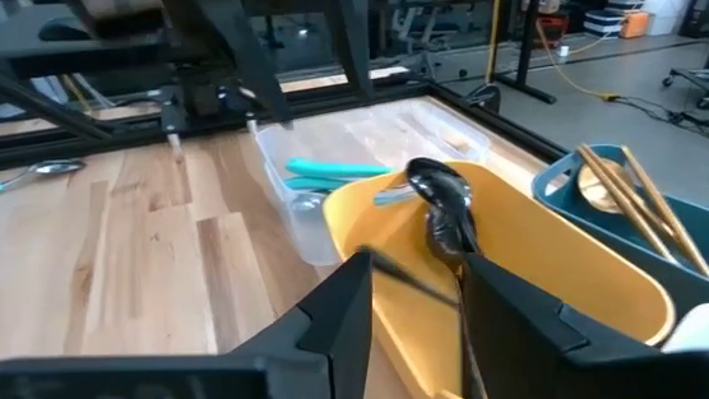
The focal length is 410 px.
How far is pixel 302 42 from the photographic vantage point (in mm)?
3590

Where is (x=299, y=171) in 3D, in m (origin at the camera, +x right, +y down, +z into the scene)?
(-0.054, -0.028, 0.420)

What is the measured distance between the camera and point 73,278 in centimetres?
36.7

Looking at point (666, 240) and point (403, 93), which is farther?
point (403, 93)

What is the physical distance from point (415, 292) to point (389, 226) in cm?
5.9

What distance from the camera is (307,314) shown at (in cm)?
7.1

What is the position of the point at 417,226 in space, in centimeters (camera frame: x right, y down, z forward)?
(5.5, 2.3, 35.6)

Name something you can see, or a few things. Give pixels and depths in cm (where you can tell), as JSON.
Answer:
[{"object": "clear plastic tray", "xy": [291, 196]}, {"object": "slim dark black spoon", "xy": [441, 209], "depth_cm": 32.3}]

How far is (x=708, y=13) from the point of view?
13.325 ft

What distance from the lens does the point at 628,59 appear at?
3.796 meters

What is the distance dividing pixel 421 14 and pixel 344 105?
286.5 cm

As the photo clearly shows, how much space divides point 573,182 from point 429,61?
3443 mm

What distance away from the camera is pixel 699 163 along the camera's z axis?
2128 mm

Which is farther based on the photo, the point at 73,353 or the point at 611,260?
the point at 73,353

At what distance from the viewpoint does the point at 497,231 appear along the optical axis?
1.094 ft

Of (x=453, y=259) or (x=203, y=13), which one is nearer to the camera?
(x=203, y=13)

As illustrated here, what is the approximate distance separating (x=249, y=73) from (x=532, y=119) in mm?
2868

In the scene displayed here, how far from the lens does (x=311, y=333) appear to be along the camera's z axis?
0.065m
